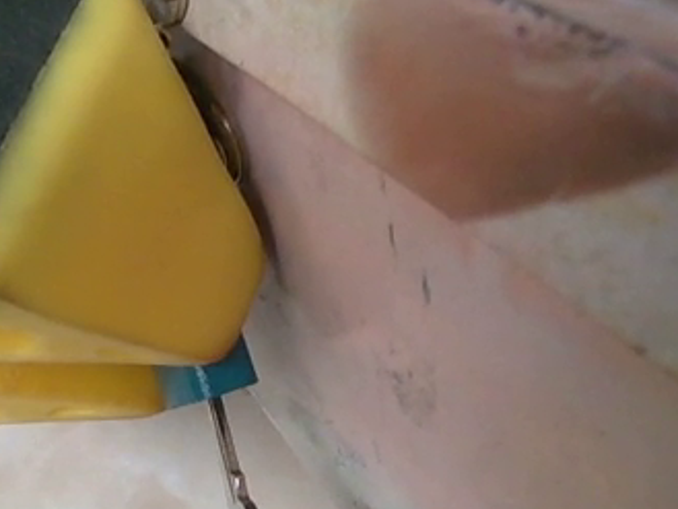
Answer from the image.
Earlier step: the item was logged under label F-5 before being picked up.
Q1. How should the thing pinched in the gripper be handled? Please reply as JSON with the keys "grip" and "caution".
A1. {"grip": "hold it firmly by the flat teal part", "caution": "avoid knocking or bending the thin metal shaft"}

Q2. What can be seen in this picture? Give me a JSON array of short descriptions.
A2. ["yellow gripper fingers", "teal piece with a thin metal shaft", "curved metal ring-like parts", "pinkish-beige surface with dark scuffs", "reddish-brown patch", "dark area in the corner"]

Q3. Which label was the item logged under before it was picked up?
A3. The item was logged under label F-5.

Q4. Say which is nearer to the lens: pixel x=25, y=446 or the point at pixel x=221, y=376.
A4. the point at pixel x=221, y=376

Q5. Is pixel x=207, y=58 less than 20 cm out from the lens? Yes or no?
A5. yes

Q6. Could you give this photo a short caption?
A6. Yellow gripper fingers hold a small object with a slim metal shaft near a scuffed, pinkish-beige surface.

